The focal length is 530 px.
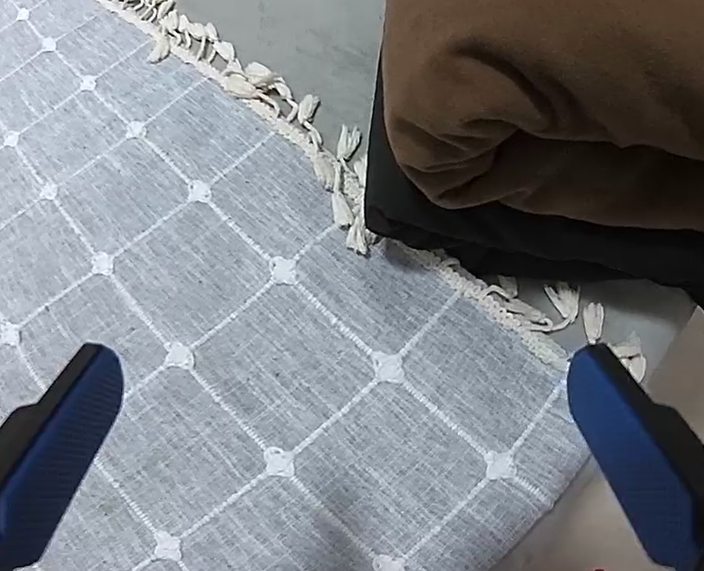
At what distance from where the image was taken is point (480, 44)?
15.3 cm

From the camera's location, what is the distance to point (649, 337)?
9.78 inches

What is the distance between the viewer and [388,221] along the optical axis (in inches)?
9.63

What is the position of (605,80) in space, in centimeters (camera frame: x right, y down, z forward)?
(8.1, -6.3, 14.6)

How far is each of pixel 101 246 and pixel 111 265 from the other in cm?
1.4

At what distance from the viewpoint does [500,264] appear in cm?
26.2

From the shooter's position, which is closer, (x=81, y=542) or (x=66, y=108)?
(x=81, y=542)

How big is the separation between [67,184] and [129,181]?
0.042 metres

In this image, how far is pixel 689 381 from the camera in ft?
2.087

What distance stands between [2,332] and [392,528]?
223mm

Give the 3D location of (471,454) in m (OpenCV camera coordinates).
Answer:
(0.054, 0.079, 0.232)

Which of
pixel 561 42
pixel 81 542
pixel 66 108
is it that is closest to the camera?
pixel 561 42

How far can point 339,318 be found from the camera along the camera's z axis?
257mm

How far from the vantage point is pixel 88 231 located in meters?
0.272

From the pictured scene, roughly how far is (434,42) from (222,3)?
0.260 metres

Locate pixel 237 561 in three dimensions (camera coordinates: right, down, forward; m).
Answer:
(-0.050, 0.125, 0.210)

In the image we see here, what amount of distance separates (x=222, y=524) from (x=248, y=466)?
0.099 feet

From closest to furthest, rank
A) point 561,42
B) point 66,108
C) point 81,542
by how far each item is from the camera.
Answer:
point 561,42
point 81,542
point 66,108

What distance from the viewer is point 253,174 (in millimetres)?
289

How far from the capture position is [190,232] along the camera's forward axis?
0.274 metres

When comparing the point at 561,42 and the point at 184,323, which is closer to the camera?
the point at 561,42

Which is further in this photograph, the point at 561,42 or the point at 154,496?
the point at 154,496

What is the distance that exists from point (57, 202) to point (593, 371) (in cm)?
29.3
